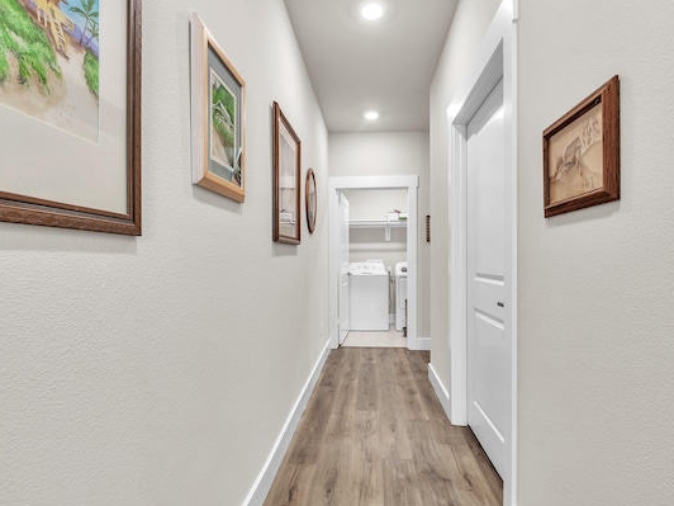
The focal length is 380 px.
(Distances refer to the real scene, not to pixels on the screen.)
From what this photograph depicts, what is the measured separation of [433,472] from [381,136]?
3.66 meters

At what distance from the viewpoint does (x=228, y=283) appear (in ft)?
4.40

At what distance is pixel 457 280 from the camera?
2419 millimetres

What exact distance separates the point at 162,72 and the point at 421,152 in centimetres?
393

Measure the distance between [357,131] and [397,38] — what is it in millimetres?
1884

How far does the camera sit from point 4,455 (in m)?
0.55

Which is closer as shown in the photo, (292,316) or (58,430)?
(58,430)

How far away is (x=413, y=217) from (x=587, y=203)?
11.3ft

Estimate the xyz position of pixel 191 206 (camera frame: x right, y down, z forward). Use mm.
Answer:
(-409, -133, 1092)

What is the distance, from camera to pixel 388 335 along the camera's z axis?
5291 millimetres

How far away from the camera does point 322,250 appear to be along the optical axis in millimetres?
3788

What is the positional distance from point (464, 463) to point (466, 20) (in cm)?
240

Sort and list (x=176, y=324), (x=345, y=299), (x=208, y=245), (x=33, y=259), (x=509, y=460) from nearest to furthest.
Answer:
(x=33, y=259) < (x=176, y=324) < (x=208, y=245) < (x=509, y=460) < (x=345, y=299)

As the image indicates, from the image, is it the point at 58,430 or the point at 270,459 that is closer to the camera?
the point at 58,430

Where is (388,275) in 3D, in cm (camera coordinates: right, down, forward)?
(77, 34, 564)

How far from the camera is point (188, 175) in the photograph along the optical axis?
107 centimetres

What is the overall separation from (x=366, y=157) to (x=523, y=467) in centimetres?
377

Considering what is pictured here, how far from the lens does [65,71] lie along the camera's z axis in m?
0.64

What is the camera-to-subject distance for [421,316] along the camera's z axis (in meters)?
4.45

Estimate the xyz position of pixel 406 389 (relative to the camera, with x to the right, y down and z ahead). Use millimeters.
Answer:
(565, 1112, 3070)

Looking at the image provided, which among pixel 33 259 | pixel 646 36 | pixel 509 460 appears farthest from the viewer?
pixel 509 460

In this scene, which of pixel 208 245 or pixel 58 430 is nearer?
pixel 58 430

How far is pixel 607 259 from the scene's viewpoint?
0.87 metres
